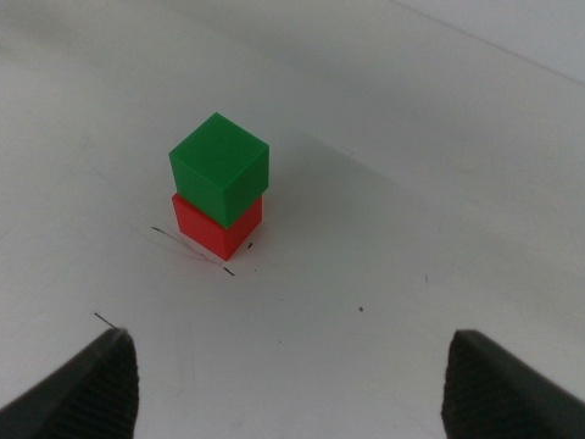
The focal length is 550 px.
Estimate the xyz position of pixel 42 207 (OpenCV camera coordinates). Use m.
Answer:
(-0.218, -0.010, 0.468)

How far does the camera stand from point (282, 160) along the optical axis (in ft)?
1.661

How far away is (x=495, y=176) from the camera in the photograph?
503 mm

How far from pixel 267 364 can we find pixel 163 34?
392 mm

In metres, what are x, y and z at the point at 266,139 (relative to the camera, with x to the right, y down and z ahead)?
(-0.025, -0.076, 0.521)

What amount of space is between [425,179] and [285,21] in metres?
0.258

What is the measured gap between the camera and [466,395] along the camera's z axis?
109 millimetres

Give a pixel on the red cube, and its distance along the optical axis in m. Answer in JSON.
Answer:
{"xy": [217, 229], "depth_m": 0.410}

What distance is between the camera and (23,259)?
0.439 meters

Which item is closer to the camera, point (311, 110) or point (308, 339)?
point (308, 339)

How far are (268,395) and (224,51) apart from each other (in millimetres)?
371

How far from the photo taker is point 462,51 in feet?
1.965

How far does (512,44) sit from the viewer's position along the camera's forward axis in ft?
1.949

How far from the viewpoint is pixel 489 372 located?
0.325 ft

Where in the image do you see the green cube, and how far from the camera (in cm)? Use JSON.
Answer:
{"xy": [219, 167], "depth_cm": 36.7}

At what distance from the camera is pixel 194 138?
0.378 m

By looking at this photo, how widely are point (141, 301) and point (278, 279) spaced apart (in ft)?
0.354

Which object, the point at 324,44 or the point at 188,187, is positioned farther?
the point at 324,44
